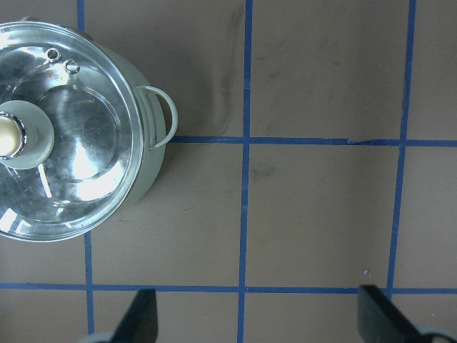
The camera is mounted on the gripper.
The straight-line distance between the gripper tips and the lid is 356 millimeters.
